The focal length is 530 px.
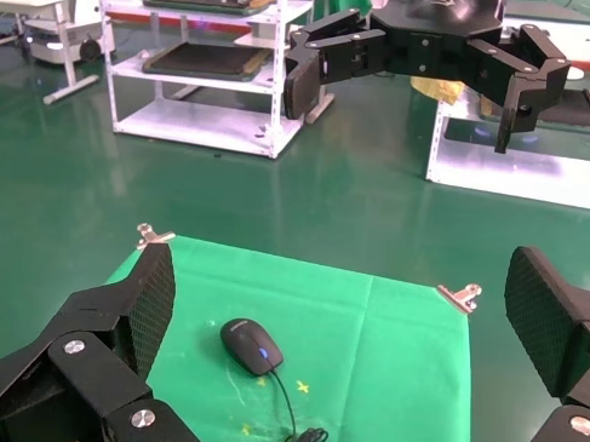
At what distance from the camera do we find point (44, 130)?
310.5 centimetres

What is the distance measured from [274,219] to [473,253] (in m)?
0.890

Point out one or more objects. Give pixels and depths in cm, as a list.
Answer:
- whole mouse [251, 346]: 71.8 cm

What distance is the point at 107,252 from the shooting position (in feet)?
7.178

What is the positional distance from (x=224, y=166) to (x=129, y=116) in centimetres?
82.8

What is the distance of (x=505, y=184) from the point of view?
269.0cm

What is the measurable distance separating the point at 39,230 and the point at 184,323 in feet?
5.846

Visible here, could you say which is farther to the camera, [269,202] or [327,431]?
[269,202]

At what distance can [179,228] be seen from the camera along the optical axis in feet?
7.691

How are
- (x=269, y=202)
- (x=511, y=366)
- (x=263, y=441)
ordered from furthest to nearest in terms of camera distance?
(x=269, y=202), (x=511, y=366), (x=263, y=441)

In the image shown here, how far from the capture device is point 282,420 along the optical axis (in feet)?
2.152

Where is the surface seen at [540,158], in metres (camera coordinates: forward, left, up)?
(2.945, -1.395, 0.357)

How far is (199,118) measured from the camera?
3272 millimetres

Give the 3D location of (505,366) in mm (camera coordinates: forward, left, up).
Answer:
(1718, -701, -484)

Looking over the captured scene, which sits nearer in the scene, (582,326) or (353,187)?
(582,326)

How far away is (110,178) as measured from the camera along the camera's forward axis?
105.56 inches

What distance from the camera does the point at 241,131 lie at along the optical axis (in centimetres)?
311.8

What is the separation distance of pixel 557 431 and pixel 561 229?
2.619 meters
